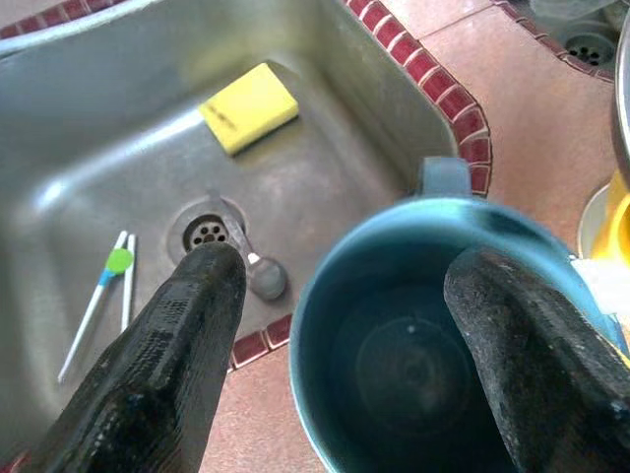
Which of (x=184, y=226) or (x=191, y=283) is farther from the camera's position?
(x=184, y=226)

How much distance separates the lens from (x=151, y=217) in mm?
433

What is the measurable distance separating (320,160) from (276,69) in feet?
0.40

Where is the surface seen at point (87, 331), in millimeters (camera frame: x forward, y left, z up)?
(384, 224, -94)

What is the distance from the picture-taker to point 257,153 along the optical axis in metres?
0.44

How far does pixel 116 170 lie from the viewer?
1.472 ft

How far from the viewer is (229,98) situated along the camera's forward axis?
0.43 m

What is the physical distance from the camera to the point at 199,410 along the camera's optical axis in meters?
0.07

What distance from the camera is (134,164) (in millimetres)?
451

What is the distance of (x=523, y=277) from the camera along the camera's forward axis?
0.260 feet

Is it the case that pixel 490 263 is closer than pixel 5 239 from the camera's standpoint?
Yes

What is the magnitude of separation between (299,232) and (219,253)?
30.7cm

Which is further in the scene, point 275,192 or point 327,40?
point 275,192

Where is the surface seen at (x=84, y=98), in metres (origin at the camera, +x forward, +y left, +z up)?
(0.382, 0.226, 0.134)

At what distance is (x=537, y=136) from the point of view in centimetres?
22.8

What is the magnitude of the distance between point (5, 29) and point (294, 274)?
323mm

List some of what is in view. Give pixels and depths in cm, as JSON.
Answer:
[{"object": "spoon", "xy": [261, 275], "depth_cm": 37.8}, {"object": "toothbrush", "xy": [97, 296], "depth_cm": 39.4}]

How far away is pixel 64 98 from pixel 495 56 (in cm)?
37.6
